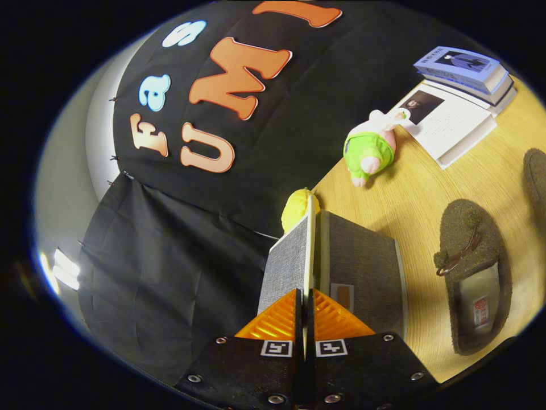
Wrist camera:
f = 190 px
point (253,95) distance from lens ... 56 cm
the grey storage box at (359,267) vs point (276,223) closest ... The grey storage box at (359,267)
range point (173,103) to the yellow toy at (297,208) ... 77 cm
